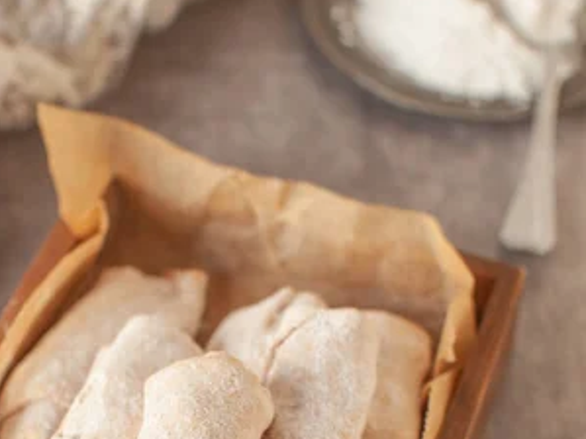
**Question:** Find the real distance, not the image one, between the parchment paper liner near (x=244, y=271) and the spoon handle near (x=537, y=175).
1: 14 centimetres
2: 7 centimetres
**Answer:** 1

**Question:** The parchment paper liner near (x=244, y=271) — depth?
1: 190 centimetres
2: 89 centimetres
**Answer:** 2

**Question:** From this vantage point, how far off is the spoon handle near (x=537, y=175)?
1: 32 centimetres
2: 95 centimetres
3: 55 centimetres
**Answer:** 2

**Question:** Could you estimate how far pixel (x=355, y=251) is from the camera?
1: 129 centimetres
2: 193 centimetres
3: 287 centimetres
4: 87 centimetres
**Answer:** 4

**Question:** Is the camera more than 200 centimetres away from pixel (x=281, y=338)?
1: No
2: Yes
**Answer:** 1

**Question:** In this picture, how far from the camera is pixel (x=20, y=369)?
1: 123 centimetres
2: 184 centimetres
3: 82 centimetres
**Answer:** 3

